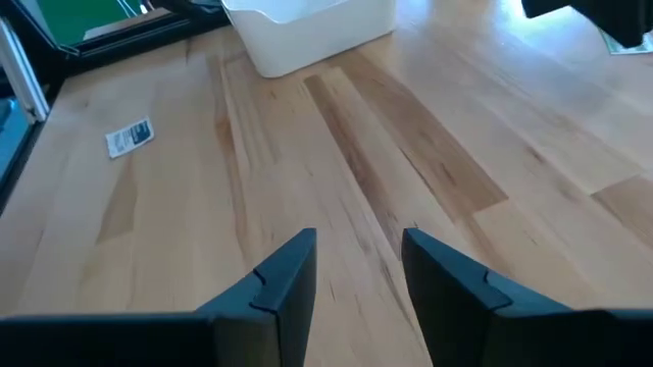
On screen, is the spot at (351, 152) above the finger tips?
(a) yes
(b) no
a
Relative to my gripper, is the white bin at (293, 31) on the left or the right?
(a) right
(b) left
b
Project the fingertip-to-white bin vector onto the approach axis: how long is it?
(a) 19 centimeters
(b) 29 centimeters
b
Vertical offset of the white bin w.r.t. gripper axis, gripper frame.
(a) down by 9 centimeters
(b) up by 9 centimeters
b
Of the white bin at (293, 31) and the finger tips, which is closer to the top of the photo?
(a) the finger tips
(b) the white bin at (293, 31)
b
